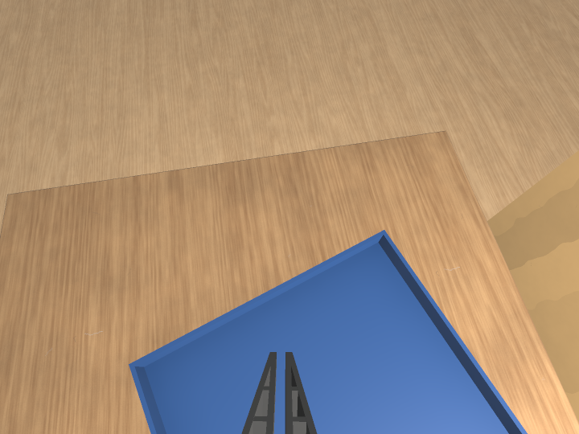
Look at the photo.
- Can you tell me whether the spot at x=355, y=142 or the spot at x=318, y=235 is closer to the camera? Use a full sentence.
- From the camera's viewpoint, the closer of the spot at x=355, y=142 and the spot at x=318, y=235 is the spot at x=318, y=235.
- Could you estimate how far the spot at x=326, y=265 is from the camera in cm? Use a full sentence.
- The distance between the camera and the spot at x=326, y=265 comes out to 34.1 cm.
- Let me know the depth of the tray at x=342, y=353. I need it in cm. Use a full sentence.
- The camera is separated from the tray at x=342, y=353 by 32.4 cm.
